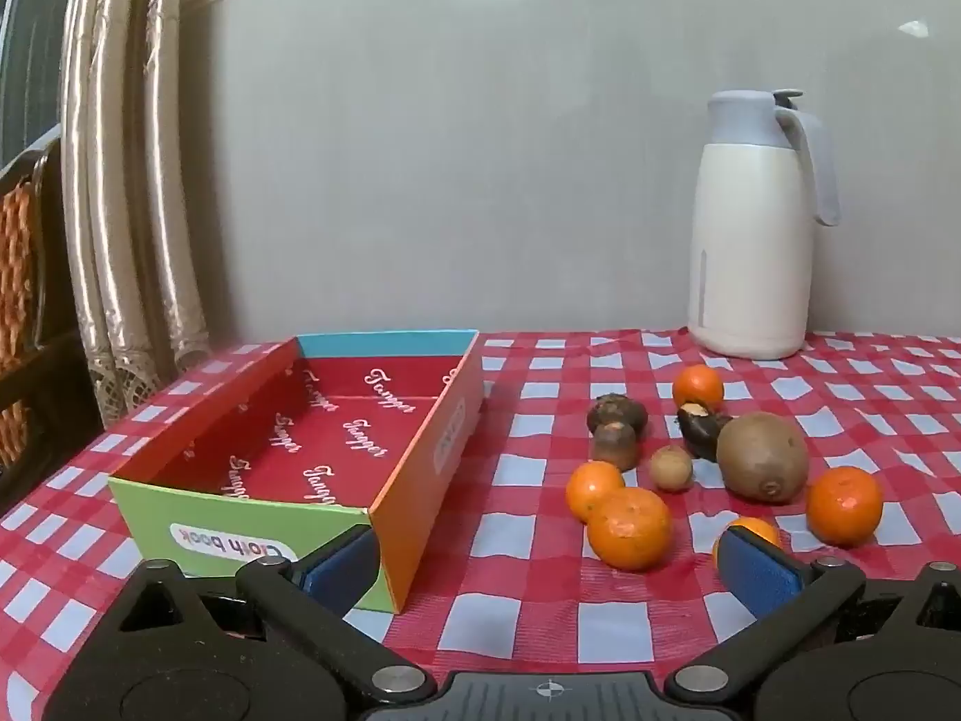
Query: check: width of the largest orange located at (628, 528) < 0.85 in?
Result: No.
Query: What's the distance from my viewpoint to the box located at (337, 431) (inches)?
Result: Approx. 14.5 in.
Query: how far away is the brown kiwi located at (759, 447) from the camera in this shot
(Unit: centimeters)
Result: Approx. 26.4 cm.
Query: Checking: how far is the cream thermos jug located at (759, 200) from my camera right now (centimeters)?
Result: Approx. 42.2 cm.
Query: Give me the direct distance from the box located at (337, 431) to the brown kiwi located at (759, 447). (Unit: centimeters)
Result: Approx. 29.3 cm.
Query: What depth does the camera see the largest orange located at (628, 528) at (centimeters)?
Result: Approx. 22.2 cm.
